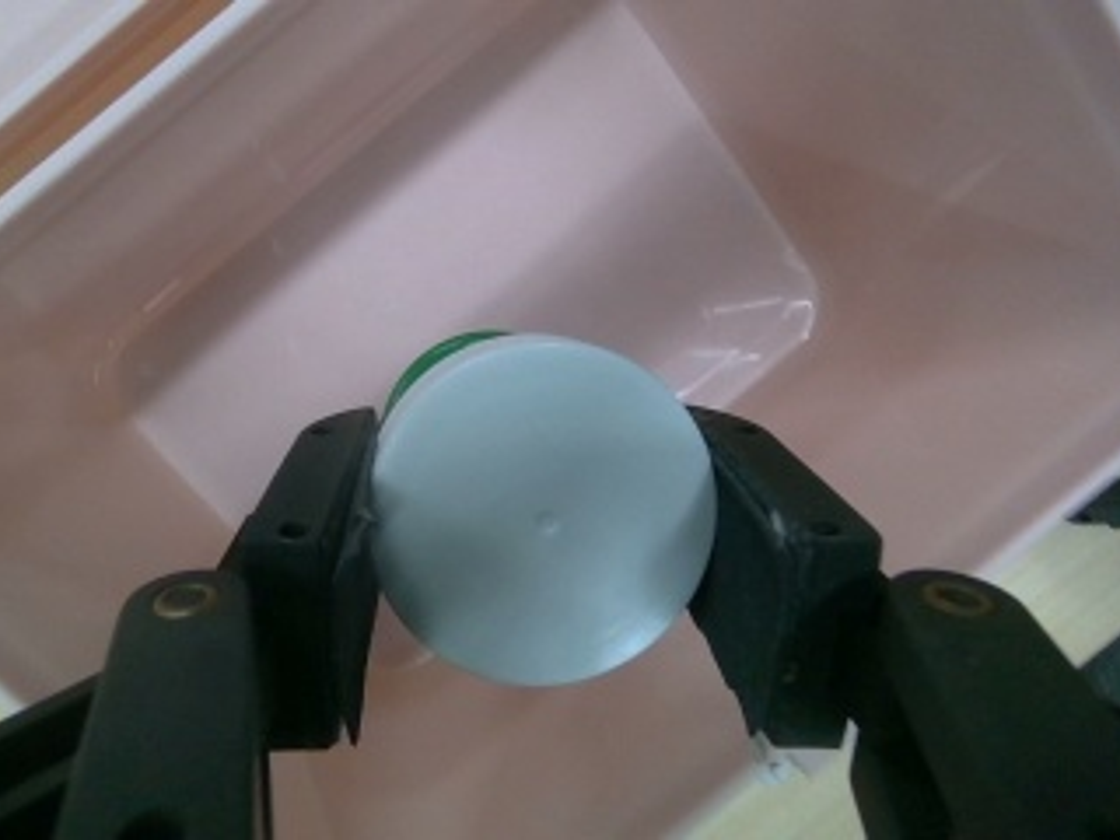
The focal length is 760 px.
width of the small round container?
1.6in.
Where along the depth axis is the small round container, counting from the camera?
3.5in.
